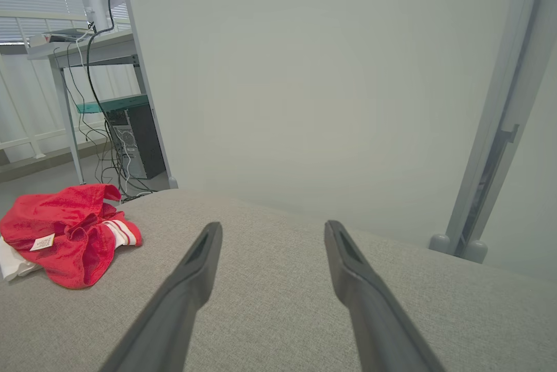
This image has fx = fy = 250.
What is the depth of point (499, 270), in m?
0.330
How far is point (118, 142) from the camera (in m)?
1.661
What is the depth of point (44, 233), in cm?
36.0
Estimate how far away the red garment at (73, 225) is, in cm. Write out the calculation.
Actual size ≈ 16.5 cm
Opposite edges: (31, 261), (117, 189)
Size in pixels = √((117 - 31)² + (261 - 189)²) = 112 px
Distance = focal length · actual size / size in pixels = 250 · 16.5 / 112 = 36.8 cm
